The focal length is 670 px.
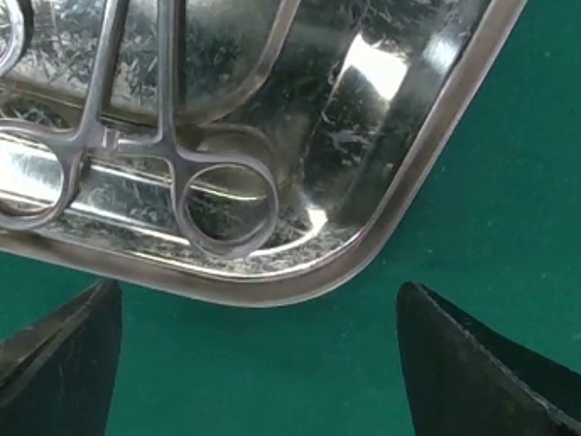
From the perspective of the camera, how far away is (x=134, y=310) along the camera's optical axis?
0.580ft

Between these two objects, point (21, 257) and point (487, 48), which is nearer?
point (487, 48)

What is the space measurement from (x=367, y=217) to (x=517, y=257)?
1.64 inches

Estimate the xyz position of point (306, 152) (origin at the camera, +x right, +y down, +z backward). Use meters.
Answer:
(0.003, -0.014, -0.148)

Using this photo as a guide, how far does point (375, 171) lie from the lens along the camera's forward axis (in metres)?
0.151

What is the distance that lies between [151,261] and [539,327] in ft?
0.349

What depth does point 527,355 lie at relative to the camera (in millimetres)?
100

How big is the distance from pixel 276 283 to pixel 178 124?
5.0 centimetres

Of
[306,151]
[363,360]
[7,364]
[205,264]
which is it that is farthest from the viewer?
[363,360]

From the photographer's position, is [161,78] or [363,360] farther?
[363,360]

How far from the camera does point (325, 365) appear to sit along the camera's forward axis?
0.193m

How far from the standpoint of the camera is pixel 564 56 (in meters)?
0.137

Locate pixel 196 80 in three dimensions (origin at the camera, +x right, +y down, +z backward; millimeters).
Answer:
(-20, -29, -137)

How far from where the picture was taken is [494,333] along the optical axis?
0.360 feet

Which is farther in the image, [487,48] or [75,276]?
[75,276]

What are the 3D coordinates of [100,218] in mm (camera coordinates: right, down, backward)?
(-45, 0, -157)

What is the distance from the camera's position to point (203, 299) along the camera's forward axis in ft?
0.574

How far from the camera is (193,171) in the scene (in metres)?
0.149

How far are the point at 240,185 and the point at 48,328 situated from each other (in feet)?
0.193

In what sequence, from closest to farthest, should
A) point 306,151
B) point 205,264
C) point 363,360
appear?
point 306,151 < point 205,264 < point 363,360

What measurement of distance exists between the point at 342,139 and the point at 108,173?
53 millimetres

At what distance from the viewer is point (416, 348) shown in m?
0.130

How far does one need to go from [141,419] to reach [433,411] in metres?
0.118
